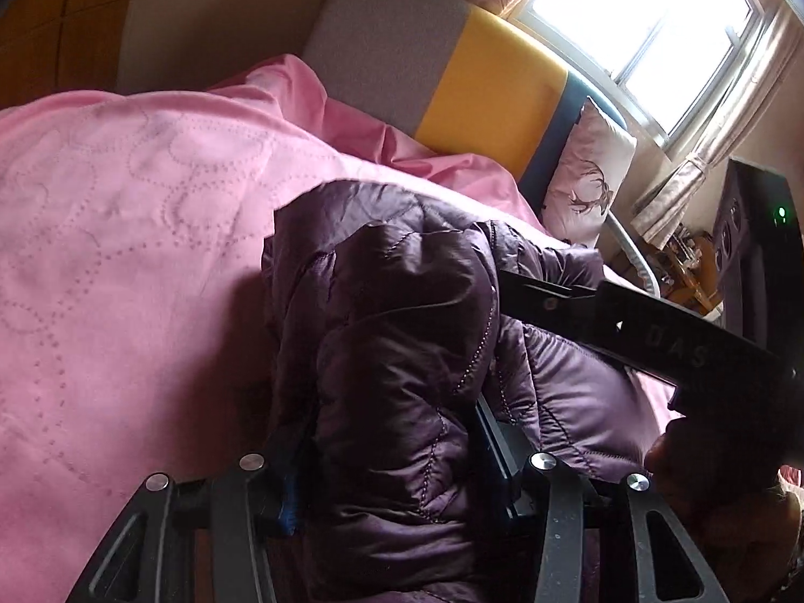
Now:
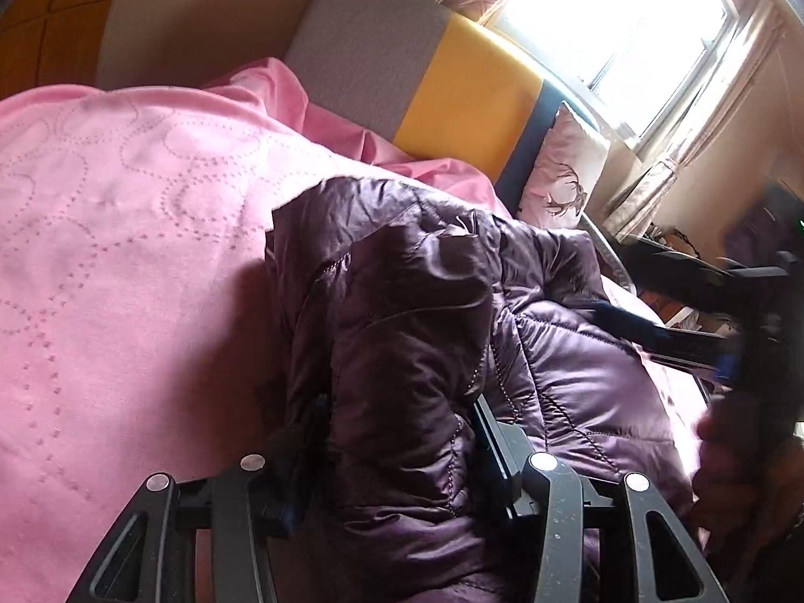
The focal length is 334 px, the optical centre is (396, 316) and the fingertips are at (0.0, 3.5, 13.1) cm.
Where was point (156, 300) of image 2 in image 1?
[152, 307]
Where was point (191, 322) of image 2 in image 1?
[181, 327]
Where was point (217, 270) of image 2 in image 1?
[207, 278]
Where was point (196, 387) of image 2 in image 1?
[188, 389]
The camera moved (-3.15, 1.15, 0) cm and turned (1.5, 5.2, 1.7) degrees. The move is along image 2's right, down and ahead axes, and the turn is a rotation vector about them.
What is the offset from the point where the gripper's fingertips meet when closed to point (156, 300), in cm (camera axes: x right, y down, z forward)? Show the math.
Match in image 1: (152, 307)
Lens distortion: too large to triangulate
Depth: about 14.9 cm
Right of the camera: about -13.2 cm
Down from the camera: about -0.9 cm
Offset = (right, down, depth) - fingertips = (-13.2, -0.9, 14.9) - (0.0, 3.5, 13.1) = (-13.2, -4.4, 1.8) cm
Would the fingertips close on that exact spot? no
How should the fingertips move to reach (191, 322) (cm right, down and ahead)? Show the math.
Match in image 1: (181, 327)
Lens distortion: too large to triangulate
Depth: about 15.3 cm
Right of the camera: about -10.9 cm
Down from the camera: about 0.3 cm
Offset = (right, down, depth) - fingertips = (-10.9, 0.3, 15.3) - (0.0, 3.5, 13.1) = (-10.9, -3.2, 2.2) cm
Would the fingertips close on that exact spot? no
